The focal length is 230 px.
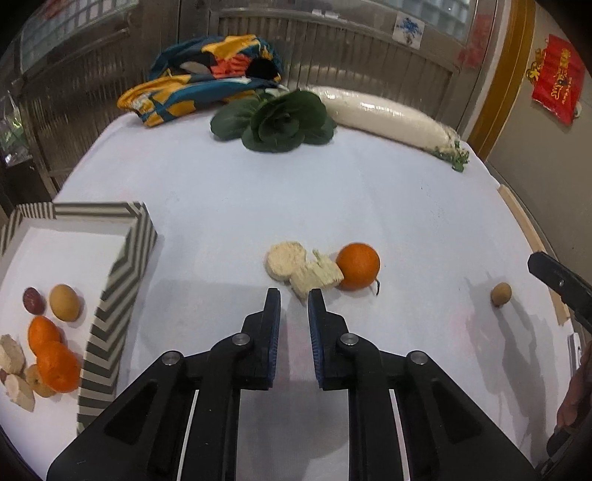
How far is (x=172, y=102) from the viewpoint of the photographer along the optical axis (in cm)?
27.4

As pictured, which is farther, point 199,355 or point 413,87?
point 413,87

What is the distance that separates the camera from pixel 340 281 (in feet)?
0.485

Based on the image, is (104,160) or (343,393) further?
(104,160)

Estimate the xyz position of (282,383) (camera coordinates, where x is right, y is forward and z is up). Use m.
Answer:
(-0.007, 0.112, -0.081)

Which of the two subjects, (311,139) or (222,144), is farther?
(311,139)

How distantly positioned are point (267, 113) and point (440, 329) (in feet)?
0.915

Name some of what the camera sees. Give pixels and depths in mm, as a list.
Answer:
- crumbly beige chunks (303, 267): 140 mm
- orange (358, 265): 139 mm
- striped box (120, 274): 105 mm
- white table (369, 193): 235 mm

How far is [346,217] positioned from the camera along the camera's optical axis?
0.204 meters

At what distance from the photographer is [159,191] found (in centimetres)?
19.4

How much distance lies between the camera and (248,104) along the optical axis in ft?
0.886

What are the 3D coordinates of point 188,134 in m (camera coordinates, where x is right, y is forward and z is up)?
(-0.151, 0.273, 0.150)

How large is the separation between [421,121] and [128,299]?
455mm

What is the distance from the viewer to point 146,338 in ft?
0.365

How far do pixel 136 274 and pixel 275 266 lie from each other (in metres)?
0.097

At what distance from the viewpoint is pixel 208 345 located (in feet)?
0.389

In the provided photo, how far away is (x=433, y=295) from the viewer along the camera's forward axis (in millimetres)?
162

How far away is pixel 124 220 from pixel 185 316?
92 mm
